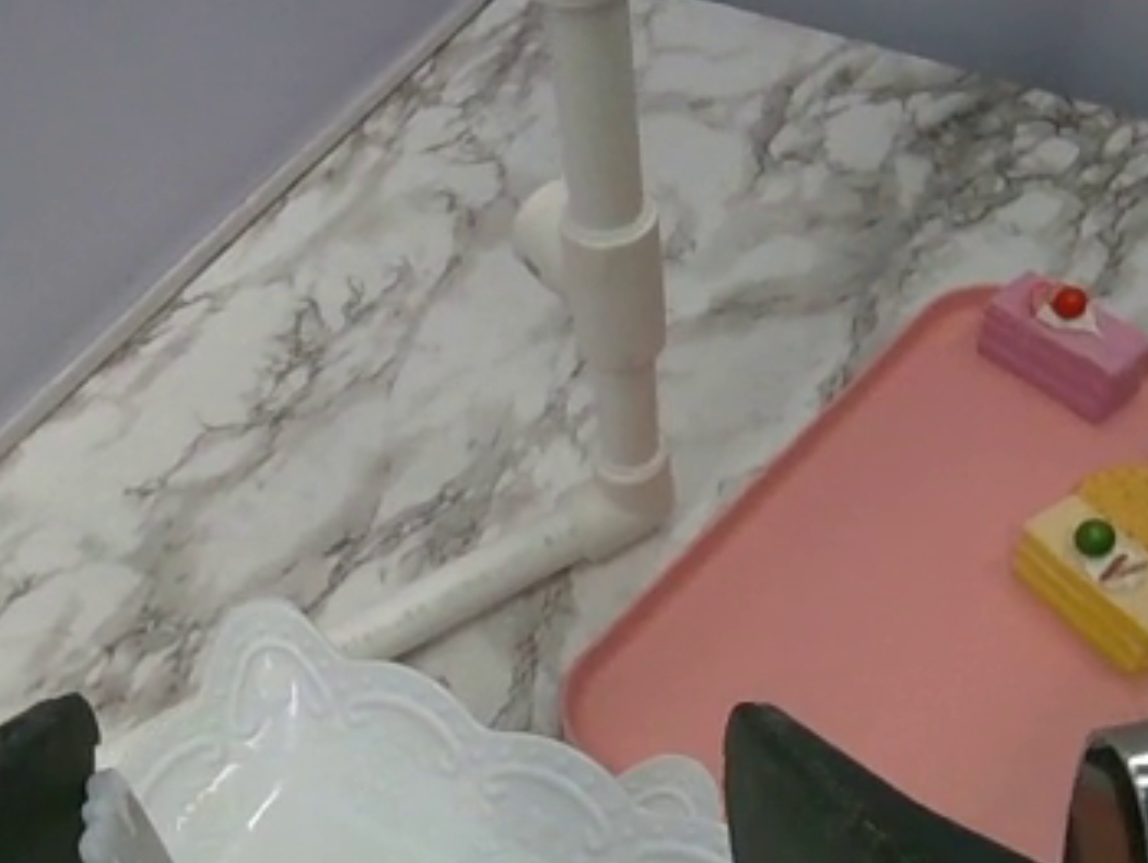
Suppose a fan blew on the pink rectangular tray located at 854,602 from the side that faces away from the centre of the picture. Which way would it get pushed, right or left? Left
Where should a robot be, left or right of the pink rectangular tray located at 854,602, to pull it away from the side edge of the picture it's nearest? Left
